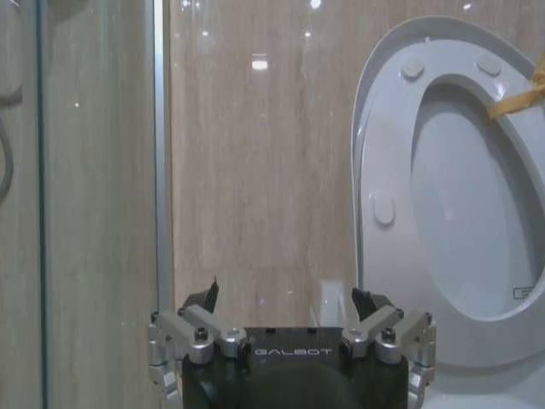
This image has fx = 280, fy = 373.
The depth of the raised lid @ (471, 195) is 47.2cm.
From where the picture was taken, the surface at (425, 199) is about 47.2cm away.
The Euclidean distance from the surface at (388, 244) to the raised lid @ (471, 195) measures 19.5cm.
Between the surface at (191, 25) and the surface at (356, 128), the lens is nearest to the surface at (356, 128).
